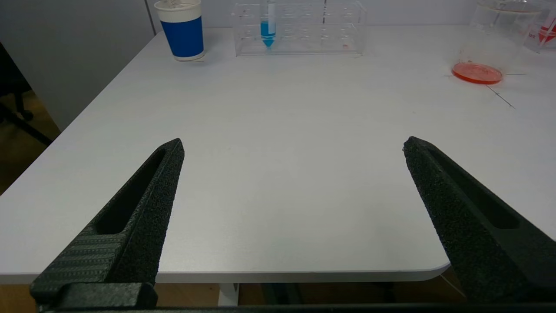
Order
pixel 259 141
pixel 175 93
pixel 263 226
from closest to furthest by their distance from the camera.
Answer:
pixel 263 226 → pixel 259 141 → pixel 175 93

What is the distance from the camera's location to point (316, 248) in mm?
233

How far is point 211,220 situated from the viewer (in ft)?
0.84

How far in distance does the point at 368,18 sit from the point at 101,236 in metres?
0.72

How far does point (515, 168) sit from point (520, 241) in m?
0.29

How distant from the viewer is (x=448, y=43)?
55.6 cm

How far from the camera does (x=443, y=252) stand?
22.6cm

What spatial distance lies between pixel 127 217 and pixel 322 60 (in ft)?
1.58

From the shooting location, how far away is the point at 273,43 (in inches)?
21.28

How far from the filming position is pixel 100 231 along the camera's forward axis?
3.02 inches

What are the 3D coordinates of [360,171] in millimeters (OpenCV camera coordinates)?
(90, 18, 298)

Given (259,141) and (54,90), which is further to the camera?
(54,90)

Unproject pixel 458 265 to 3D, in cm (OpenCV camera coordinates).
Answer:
(5.6, 3.4, 8.5)

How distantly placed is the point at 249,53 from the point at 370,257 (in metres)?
0.44

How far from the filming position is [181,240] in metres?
0.24

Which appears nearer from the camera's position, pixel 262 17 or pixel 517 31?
pixel 517 31

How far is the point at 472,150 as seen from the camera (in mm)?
316

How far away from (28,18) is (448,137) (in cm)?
95.6

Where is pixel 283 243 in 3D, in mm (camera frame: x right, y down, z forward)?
(7, 76, 237)

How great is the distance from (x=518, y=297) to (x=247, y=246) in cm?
19.5

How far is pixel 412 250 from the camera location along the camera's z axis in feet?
0.75

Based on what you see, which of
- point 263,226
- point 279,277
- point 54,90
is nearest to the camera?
point 279,277

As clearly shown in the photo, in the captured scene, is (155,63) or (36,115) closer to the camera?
(155,63)
